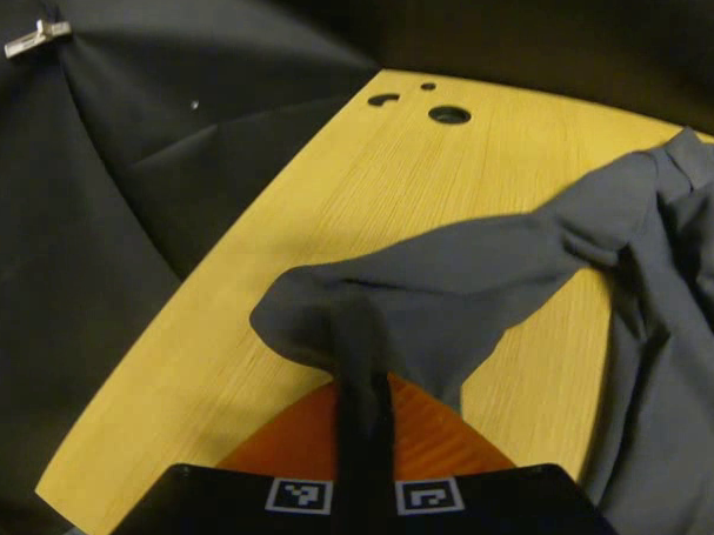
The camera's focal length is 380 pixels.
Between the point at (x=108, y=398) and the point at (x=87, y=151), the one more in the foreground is the point at (x=108, y=398).
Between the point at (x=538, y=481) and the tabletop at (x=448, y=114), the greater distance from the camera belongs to the tabletop at (x=448, y=114).
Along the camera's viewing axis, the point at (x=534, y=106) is 43.5cm out.
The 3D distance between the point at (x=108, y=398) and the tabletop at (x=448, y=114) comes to 48.6cm.
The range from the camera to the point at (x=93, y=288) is 50.8cm.
